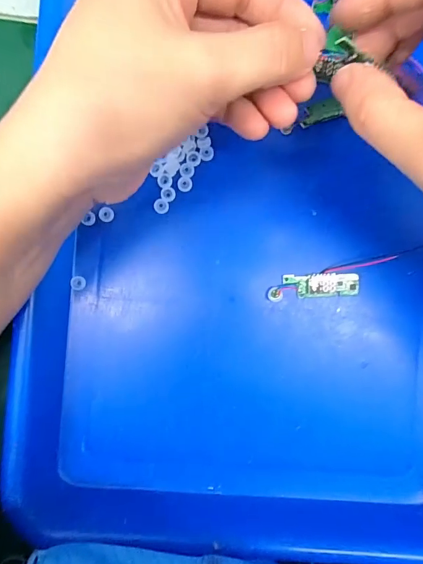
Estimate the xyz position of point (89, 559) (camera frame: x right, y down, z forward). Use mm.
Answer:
(-49, 111, 157)

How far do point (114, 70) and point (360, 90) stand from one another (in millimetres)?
87

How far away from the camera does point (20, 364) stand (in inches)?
7.47

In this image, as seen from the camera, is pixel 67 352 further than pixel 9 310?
Yes

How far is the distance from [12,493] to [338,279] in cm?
19.7

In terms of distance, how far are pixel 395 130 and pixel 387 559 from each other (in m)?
0.212

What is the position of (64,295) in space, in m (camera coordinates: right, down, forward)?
(-0.078, 0.007, 0.209)

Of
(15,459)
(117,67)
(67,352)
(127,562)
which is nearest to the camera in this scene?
(117,67)

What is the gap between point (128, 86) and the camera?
11.5 cm

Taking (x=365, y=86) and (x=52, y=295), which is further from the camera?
(x=52, y=295)

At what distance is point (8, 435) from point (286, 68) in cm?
19.9

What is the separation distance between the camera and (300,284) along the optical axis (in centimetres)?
21.6

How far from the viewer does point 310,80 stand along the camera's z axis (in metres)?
0.154

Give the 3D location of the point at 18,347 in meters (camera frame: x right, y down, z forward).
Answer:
(-0.093, 0.032, 0.190)

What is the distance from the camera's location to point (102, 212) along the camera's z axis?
0.214 metres

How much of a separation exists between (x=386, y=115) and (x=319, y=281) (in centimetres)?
9.8

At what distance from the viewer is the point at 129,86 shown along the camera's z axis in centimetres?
11.5

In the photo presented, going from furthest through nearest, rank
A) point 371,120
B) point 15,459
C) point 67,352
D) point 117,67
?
1. point 67,352
2. point 15,459
3. point 371,120
4. point 117,67

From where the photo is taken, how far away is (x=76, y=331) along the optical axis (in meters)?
0.216

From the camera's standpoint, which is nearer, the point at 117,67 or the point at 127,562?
the point at 117,67

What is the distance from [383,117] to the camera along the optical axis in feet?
0.448

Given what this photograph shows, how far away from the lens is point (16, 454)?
0.188m

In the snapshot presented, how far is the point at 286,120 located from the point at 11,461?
197 mm
